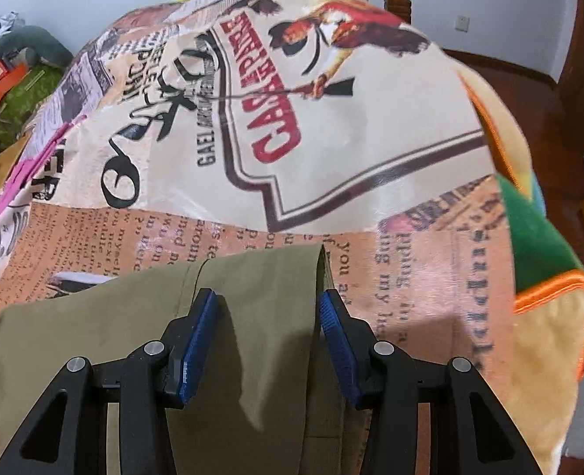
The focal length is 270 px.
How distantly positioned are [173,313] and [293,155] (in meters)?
0.121

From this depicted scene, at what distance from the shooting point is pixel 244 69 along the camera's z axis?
23.8 cm

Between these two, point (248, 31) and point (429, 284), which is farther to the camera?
point (248, 31)

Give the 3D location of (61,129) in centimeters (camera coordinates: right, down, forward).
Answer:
(-33.7, -16.1, 26.7)

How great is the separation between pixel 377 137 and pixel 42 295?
27.8 centimetres

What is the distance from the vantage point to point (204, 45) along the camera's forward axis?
270 mm

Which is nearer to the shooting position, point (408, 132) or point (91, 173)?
point (408, 132)

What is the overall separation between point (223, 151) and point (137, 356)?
15.0 centimetres

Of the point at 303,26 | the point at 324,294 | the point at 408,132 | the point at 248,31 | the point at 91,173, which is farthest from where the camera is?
the point at 248,31

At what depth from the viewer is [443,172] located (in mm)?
130

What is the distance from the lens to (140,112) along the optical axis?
0.202 metres

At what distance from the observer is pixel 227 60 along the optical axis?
0.840 ft

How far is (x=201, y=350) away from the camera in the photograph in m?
0.082

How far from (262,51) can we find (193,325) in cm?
26.1

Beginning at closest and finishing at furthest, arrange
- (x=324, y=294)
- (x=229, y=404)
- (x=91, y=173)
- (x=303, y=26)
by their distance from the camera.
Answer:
1. (x=229, y=404)
2. (x=324, y=294)
3. (x=91, y=173)
4. (x=303, y=26)

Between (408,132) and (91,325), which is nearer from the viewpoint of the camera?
(91,325)

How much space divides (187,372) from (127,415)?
0.95 inches

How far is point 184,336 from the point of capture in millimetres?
82

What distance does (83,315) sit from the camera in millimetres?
109

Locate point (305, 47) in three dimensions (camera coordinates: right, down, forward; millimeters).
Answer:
(17, -171, 201)

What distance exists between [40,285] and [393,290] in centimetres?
26.5

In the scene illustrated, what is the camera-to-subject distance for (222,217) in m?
0.163

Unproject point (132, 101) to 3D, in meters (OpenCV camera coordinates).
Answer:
(-0.172, -0.150, 0.231)
